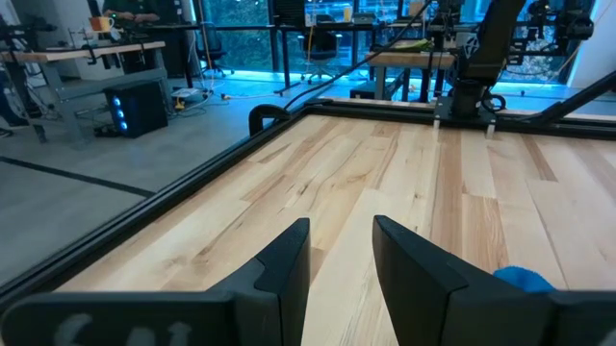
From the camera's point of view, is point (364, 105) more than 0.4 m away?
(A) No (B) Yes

(B) Yes

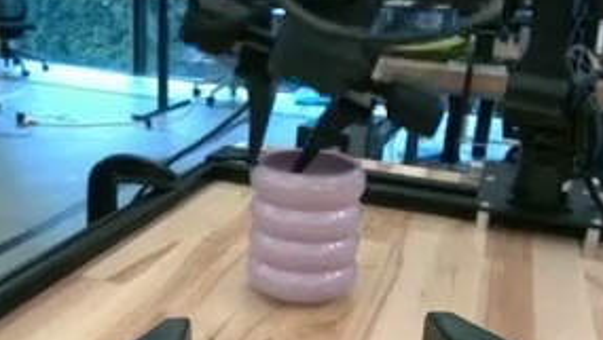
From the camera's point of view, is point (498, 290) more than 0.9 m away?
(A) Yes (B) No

(B) No

